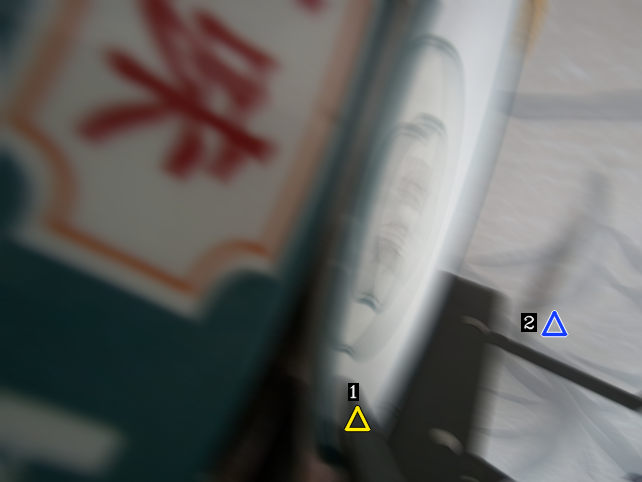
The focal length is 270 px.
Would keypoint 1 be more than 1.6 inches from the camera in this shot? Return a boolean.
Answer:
true
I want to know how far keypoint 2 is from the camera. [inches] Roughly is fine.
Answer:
15
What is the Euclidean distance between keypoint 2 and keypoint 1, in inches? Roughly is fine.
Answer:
18
